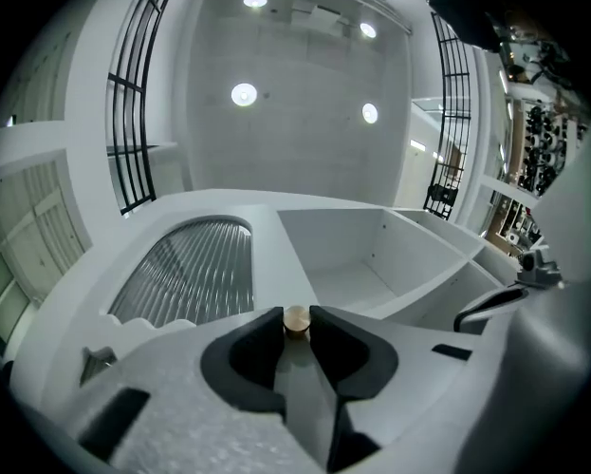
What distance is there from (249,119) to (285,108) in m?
1.046

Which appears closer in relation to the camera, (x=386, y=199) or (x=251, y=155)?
(x=251, y=155)

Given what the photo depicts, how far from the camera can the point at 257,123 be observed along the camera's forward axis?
335.4 cm

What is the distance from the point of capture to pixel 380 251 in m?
0.501

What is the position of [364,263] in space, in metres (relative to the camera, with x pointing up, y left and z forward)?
(-0.112, -0.291, 0.562)

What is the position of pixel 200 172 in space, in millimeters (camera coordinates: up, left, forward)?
(1685, 2469, 3145)

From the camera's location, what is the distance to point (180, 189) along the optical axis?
277.6 cm

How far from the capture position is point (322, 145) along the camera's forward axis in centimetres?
411.8

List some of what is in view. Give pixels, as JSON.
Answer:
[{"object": "small round brass-coloured knob", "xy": [296, 321]}]

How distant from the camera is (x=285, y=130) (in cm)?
365.2

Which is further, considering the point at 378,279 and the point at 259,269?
the point at 378,279

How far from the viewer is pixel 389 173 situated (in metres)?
4.377

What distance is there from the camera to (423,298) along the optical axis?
152mm

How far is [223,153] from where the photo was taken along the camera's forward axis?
3547 mm

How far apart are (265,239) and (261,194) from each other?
152.1 centimetres

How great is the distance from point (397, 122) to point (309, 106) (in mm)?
2974

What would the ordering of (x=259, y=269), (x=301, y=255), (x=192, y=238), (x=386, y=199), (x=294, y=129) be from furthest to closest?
(x=386, y=199) > (x=294, y=129) > (x=301, y=255) > (x=192, y=238) > (x=259, y=269)

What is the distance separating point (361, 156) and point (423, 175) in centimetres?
317.0
